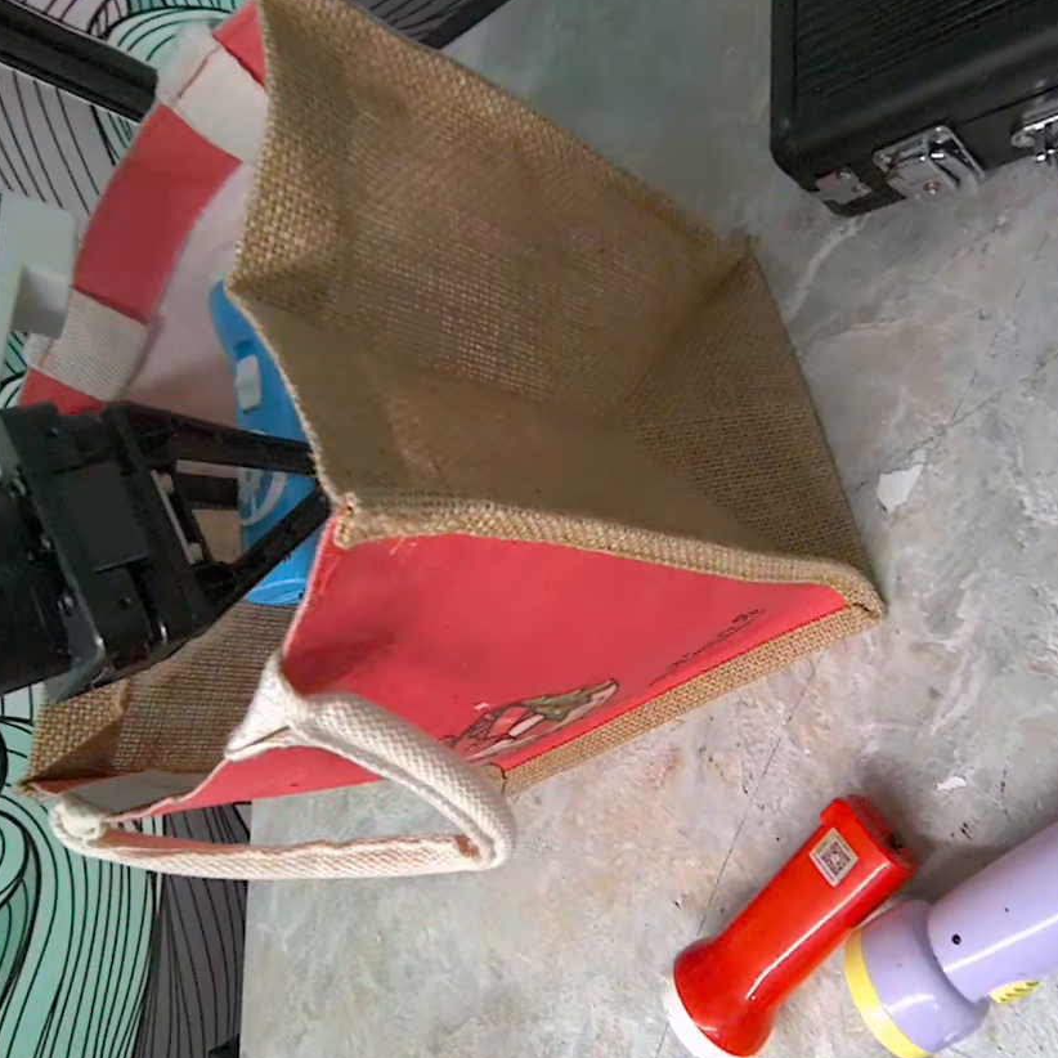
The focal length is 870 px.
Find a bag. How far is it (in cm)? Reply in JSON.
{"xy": [587, 548], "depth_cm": 25.7}
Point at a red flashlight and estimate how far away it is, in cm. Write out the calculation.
Location: (733, 977)
Opposite edges: (681, 1041), (889, 830)
Apparent size = √((889 − 681)² + (1041 − 830)²) = 296 px
True size ≈ 11.8 cm
Distance from the camera = focal length × true size / apparent size = 870 × 11.8 / 296 = 34.7 cm
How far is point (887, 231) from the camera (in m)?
0.368
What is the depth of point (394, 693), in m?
0.269
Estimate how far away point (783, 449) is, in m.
0.362
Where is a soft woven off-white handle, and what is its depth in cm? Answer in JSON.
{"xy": [346, 725], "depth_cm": 23.3}
